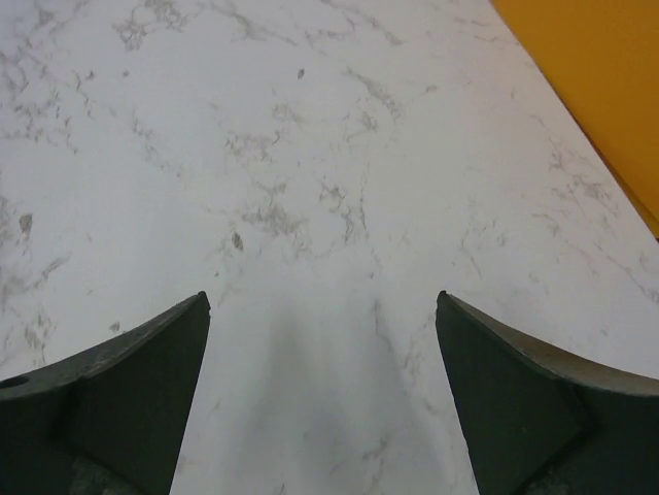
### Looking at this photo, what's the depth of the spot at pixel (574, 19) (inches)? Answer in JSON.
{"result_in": 13}

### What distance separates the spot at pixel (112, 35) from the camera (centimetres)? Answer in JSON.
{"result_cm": 35}

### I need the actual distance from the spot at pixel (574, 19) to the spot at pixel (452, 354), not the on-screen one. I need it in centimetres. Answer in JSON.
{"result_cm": 35}

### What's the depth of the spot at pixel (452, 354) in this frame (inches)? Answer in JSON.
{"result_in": 5}

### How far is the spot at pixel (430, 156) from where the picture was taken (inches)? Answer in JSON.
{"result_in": 12}

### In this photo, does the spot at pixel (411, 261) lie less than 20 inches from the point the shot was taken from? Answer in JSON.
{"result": true}

